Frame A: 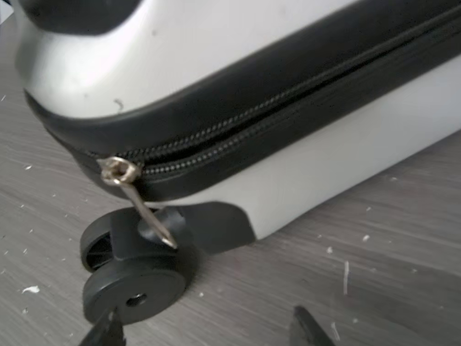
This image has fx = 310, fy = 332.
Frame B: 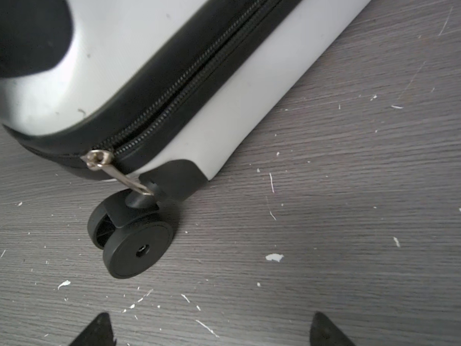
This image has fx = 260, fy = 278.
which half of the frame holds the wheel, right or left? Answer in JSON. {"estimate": "left"}
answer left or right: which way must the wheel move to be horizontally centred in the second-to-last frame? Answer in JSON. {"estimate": "right"}
